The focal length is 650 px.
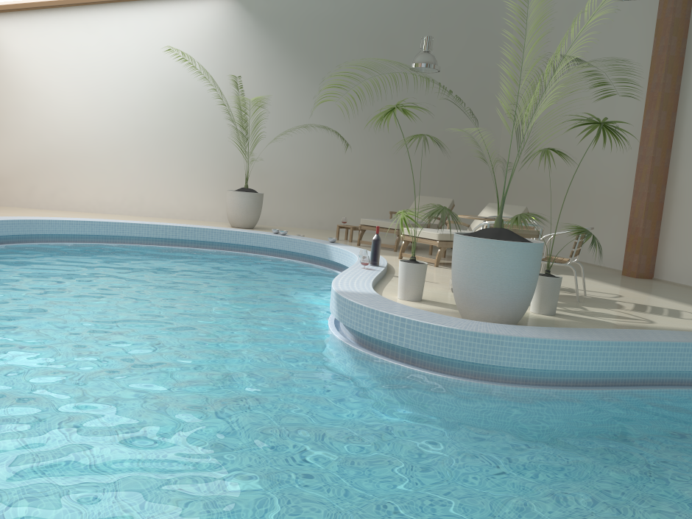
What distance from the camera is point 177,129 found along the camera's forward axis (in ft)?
39.5

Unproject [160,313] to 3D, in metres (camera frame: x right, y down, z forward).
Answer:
(-1.52, 0.44, 5.38)

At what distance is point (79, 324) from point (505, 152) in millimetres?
10592

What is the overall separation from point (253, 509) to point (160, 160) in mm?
10532

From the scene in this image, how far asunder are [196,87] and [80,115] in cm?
210

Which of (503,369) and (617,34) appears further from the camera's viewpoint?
(617,34)

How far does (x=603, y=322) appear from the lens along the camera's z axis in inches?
211

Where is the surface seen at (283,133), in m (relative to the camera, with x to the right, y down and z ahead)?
(-1.21, -2.43, 12.56)

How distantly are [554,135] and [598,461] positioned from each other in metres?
9.69

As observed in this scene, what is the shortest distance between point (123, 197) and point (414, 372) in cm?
907

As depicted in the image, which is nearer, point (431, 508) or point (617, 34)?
point (431, 508)

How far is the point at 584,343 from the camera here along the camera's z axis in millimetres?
4206

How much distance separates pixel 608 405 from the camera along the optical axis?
13.0 feet

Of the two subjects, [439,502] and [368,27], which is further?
[368,27]

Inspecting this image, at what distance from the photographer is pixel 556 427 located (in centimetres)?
351

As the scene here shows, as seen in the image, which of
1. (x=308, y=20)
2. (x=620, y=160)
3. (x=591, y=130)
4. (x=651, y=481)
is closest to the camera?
(x=651, y=481)

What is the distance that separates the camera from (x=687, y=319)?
5.91 m

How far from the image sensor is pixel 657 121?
8.94m

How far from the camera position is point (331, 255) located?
9.02 meters

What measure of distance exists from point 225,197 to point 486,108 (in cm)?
570

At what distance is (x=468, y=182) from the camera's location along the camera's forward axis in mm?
13713

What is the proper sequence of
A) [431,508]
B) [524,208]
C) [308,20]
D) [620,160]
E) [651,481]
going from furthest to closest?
[308,20]
[620,160]
[524,208]
[651,481]
[431,508]

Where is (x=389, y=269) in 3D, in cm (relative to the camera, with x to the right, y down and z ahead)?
(51, 12, 757)
